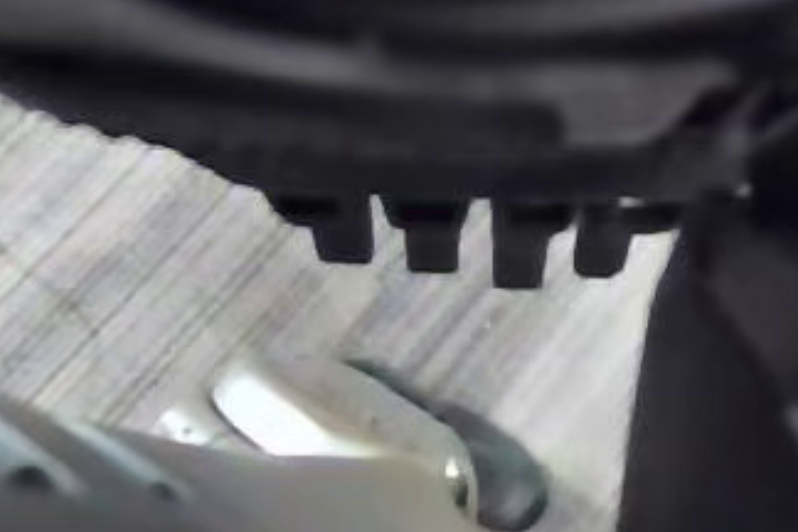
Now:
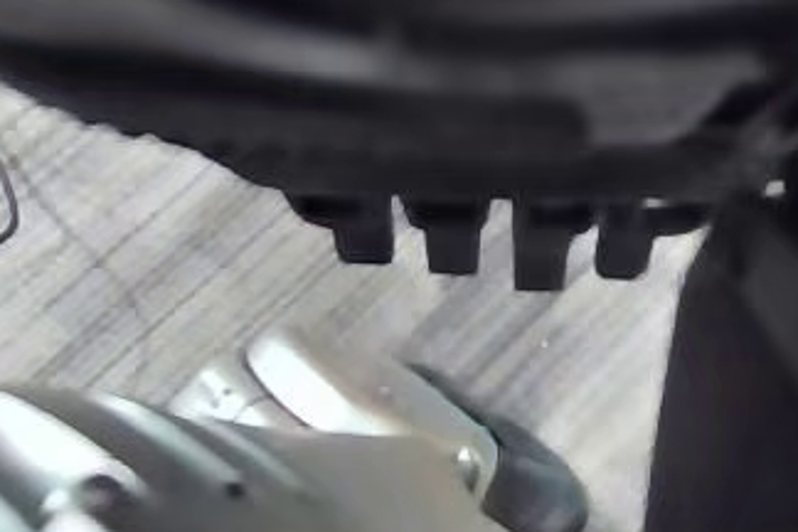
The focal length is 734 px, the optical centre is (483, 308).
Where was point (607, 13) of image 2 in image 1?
moved
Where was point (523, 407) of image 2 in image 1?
[471, 394]
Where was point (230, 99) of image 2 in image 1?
on the gripper
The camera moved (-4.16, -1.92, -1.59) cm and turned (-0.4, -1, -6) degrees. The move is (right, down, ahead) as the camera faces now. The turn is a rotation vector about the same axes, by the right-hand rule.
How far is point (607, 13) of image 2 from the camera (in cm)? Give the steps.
Same point in image 1: it moved, so can't triangulate
Depth ≈ 4.7 cm
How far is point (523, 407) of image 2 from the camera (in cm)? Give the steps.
Same point in image 1: (471, 394)
Lens distortion: small
With the camera's turn undone = (471, 394) rotated by (0.4, 1, 6) degrees = (475, 388)
Parallax in x = 475 − 523 = -48 px
Pixels from centre = 475 − 483 = -8 px
Depth = (focal length × move right − pixels from centre × move ahead) ÷ parallax = (734 × (-4.16) − (-8) × (-1.59)) ÷ (-48) = (-3053.44 − 12.72) ÷ (-48) = -3066.16 ÷ (-48) = 63.9 cm
